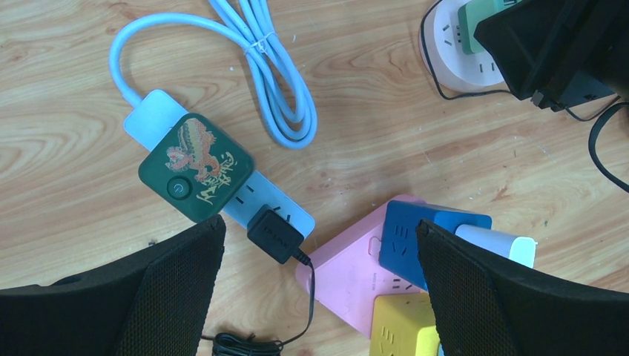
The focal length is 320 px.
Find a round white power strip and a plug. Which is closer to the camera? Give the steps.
Round white power strip: at (468, 73), depth ≈ 29.7 cm
Plug: at (271, 233), depth ≈ 22.5 cm
Depths: 22.5 < 29.7
Answer: plug
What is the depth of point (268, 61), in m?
0.290
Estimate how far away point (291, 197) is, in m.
0.303
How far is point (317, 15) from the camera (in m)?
0.299
